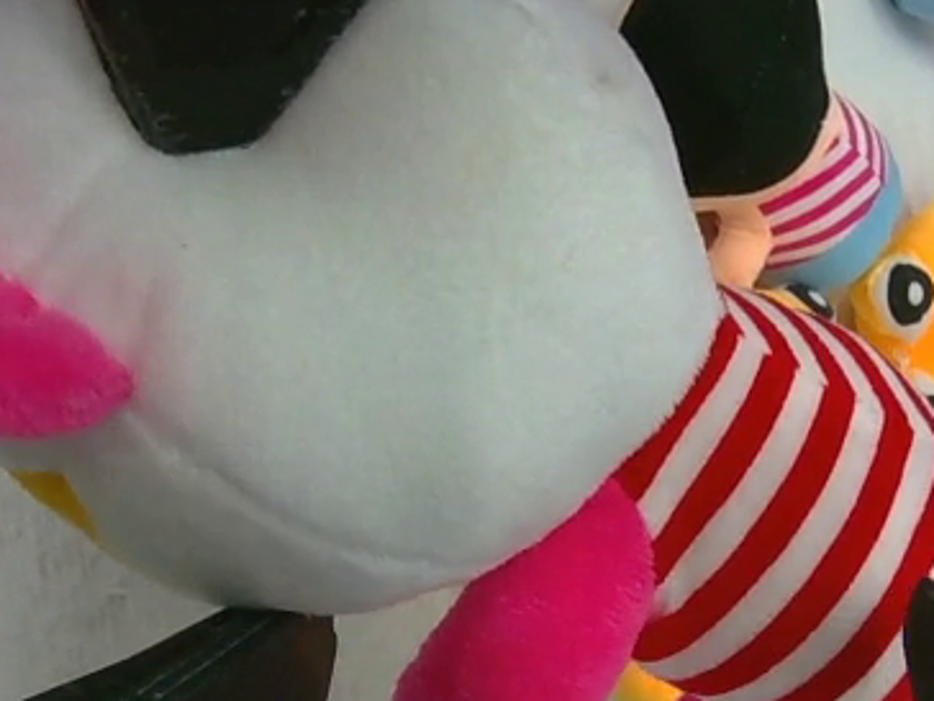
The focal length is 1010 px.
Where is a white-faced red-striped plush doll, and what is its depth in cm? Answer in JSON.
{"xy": [239, 209], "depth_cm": 10.6}
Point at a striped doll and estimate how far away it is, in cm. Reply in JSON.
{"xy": [791, 173], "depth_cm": 40.8}
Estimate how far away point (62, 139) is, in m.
0.10
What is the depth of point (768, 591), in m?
0.15
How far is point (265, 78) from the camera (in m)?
0.10
